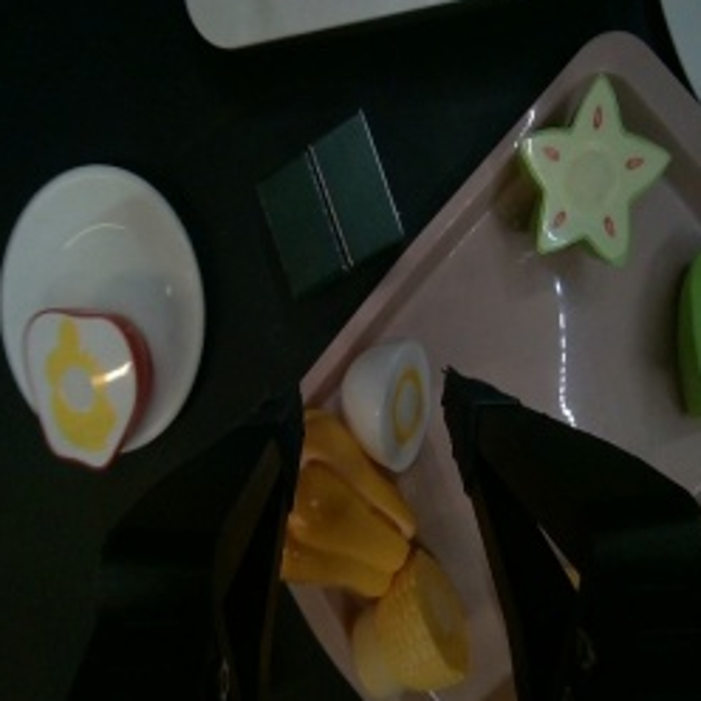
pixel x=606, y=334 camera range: 20.1 cm.
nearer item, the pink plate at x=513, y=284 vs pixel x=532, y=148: Pixel x=532, y=148.
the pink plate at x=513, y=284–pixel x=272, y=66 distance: 13.8 cm.
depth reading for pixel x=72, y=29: 22.6 cm.
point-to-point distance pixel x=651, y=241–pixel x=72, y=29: 29.3 cm.
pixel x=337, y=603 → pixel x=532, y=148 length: 17.4 cm.
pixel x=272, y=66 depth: 21.1 cm.
